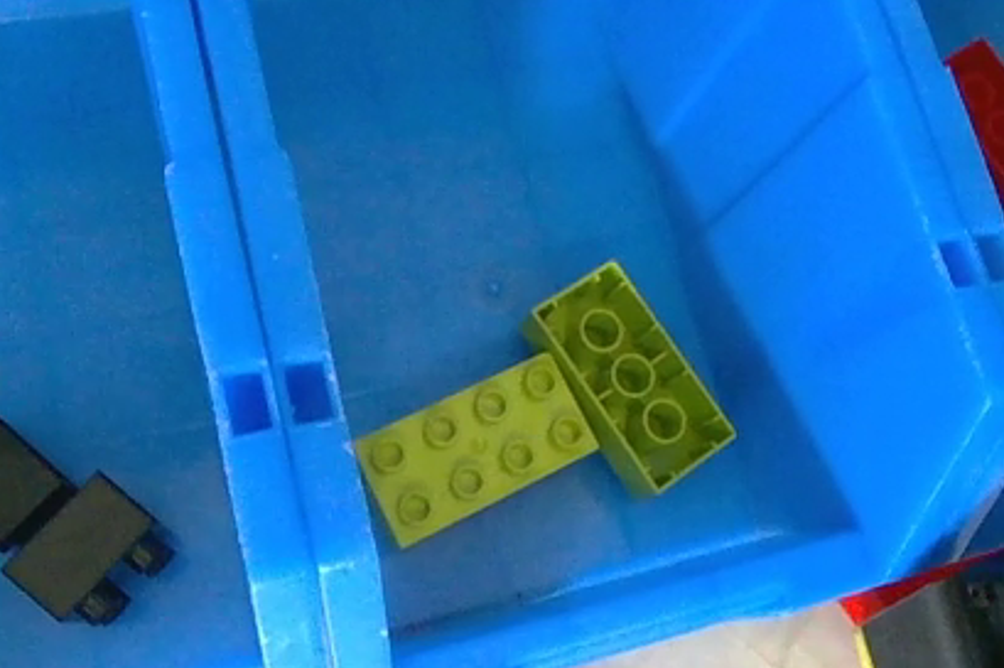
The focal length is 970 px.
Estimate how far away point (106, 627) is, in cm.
25.4
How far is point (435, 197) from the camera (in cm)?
30.9
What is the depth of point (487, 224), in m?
0.312
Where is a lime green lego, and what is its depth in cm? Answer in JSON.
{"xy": [651, 411], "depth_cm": 28.7}
